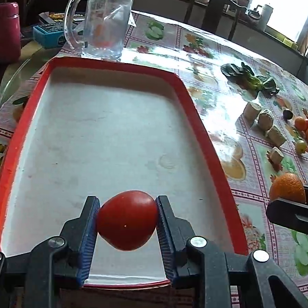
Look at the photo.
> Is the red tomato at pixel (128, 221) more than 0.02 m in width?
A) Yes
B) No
A) Yes
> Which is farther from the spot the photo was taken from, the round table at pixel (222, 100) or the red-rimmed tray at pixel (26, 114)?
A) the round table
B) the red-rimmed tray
A) the round table
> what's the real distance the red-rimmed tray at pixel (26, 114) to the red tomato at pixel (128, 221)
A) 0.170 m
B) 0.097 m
A) 0.170 m
